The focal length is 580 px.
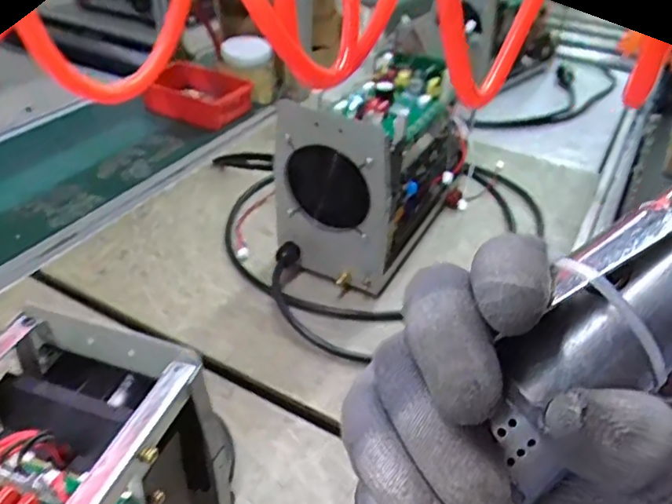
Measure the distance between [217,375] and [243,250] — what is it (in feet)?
0.743

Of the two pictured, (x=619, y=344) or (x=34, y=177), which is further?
(x=34, y=177)

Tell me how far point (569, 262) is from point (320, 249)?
1.914ft

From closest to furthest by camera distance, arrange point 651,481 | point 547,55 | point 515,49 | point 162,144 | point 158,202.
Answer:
1. point 651,481
2. point 515,49
3. point 158,202
4. point 162,144
5. point 547,55

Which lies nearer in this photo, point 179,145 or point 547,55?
point 179,145

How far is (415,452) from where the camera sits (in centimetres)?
16.1

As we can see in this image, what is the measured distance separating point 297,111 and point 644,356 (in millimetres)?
544

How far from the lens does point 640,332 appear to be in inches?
6.29

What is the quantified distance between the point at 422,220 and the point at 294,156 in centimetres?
26.3

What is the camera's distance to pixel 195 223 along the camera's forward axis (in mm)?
882

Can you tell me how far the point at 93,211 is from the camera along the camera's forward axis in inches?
36.34

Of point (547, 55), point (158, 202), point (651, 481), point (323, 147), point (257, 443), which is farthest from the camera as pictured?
point (547, 55)

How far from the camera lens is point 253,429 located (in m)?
0.593

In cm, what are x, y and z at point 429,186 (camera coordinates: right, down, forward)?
(14.2, -10.0, 88.9)

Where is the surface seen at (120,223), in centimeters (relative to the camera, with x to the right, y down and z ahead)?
(-32.2, -4.3, 87.0)

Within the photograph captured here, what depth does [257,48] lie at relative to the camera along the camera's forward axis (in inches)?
48.21

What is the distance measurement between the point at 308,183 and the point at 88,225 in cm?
37.3

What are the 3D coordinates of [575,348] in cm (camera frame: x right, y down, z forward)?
(6.9, 2.8, 16.8)

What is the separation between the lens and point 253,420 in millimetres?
600

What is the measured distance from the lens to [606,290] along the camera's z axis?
0.532 ft

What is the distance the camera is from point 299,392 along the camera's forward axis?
634 millimetres

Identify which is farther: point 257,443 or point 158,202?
point 158,202

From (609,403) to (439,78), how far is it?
70.7cm
